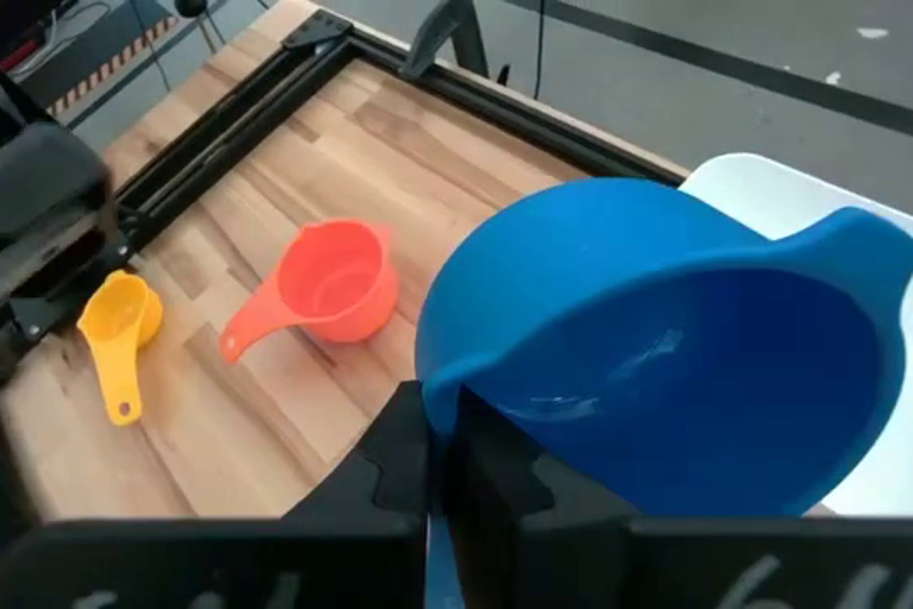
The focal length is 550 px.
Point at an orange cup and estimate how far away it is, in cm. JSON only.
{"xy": [330, 288], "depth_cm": 42.4}
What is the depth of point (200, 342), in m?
0.463
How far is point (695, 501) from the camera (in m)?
0.130
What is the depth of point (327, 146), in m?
0.531
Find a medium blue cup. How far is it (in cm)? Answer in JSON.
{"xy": [680, 344], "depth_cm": 14.0}
